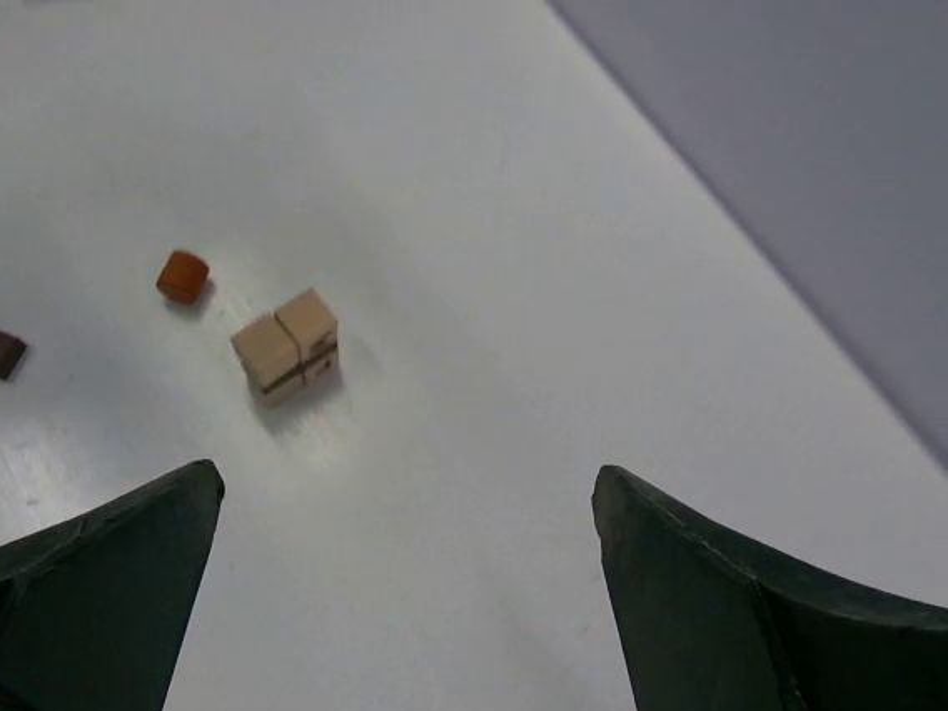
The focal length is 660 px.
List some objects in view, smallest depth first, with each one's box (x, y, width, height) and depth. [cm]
1. light wooden block: [232, 315, 70, 79], 40.3 cm
2. light wooden block: [275, 289, 62, 73], 41.3 cm
3. light wooden block: [252, 371, 53, 36], 45.4 cm
4. light wooden block: [302, 344, 37, 42], 46.2 cm
5. dark brown block: [157, 250, 52, 55], 46.3 cm

